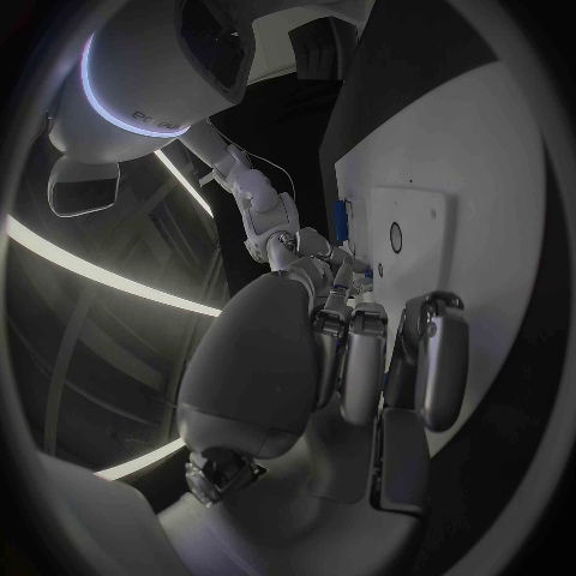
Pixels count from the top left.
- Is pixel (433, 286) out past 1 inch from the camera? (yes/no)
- Yes
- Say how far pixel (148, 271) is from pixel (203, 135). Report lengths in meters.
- 2.820 meters
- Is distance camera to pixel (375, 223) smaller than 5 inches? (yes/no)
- No
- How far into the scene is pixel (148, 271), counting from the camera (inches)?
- 83.8 inches
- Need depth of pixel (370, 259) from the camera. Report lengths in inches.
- 8.3 inches
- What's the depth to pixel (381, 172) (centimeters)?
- 12.9 centimeters
